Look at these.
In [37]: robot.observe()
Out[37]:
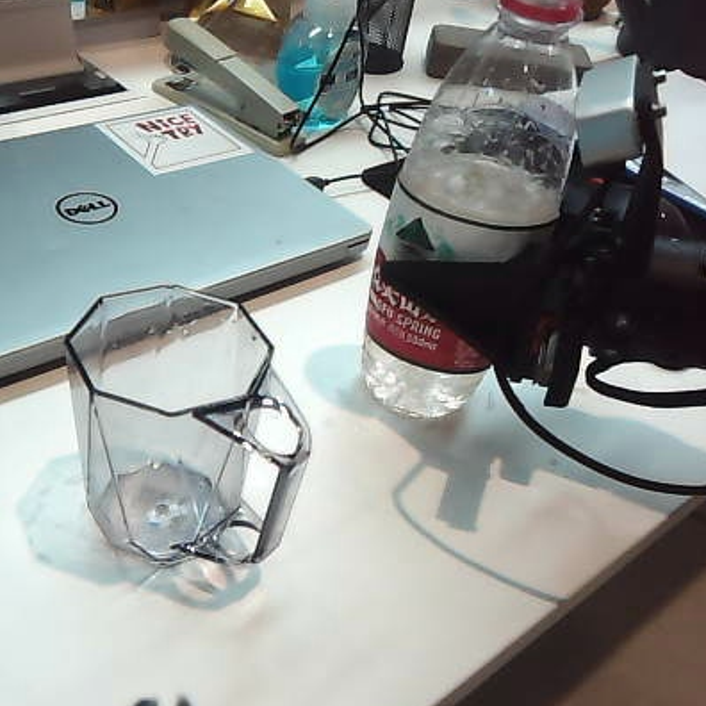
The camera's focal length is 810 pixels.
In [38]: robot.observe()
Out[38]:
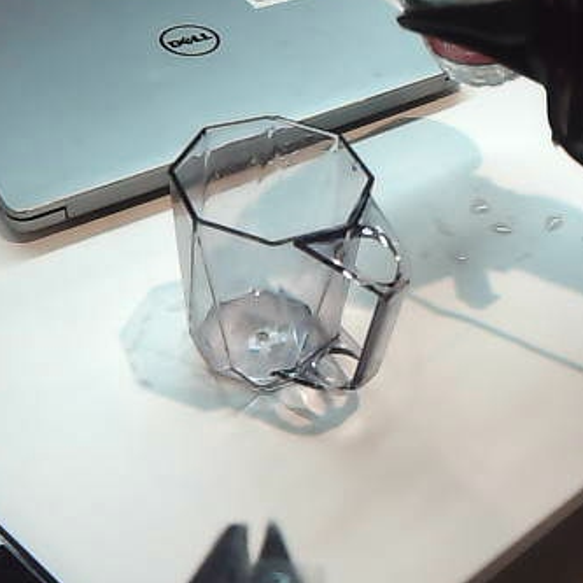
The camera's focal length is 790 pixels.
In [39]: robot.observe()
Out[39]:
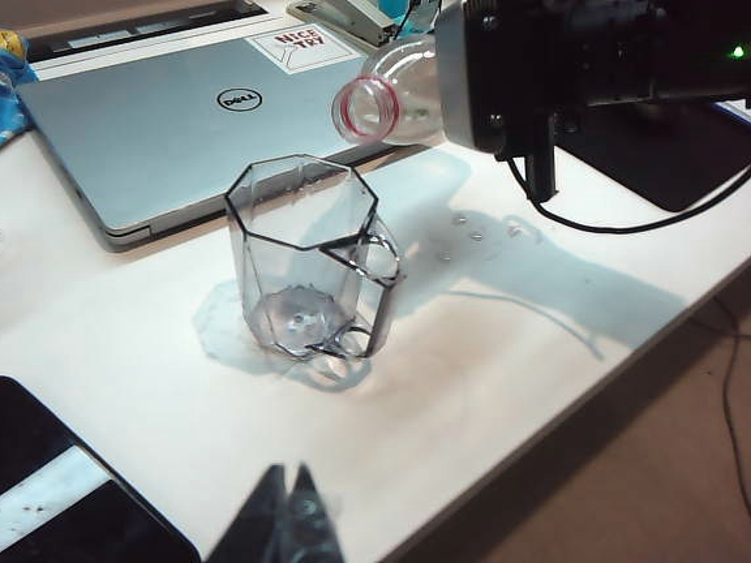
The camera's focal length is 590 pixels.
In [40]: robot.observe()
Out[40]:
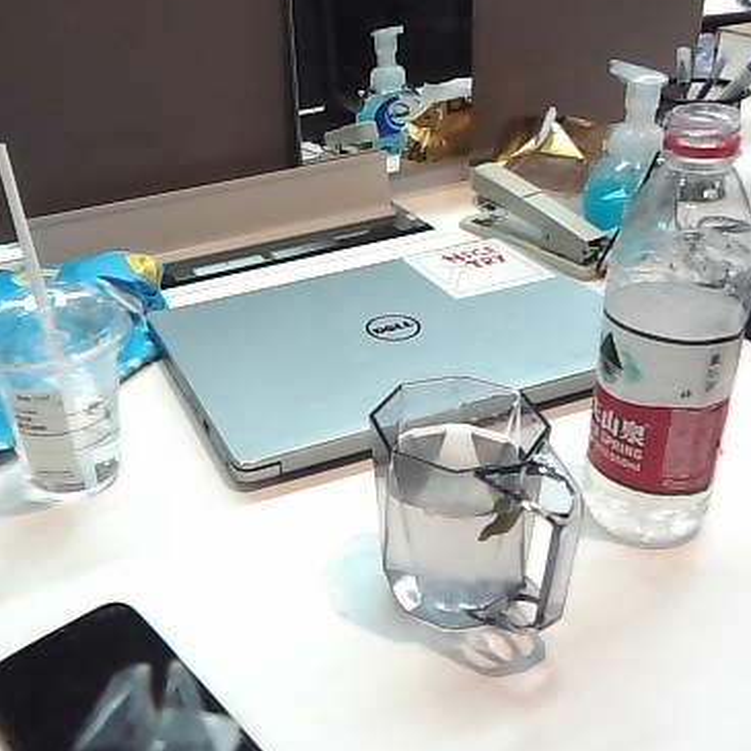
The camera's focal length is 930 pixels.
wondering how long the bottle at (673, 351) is 8.8 inches
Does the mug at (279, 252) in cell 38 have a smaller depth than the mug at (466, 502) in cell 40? Yep
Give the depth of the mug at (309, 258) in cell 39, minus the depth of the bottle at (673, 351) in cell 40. -5.9 inches
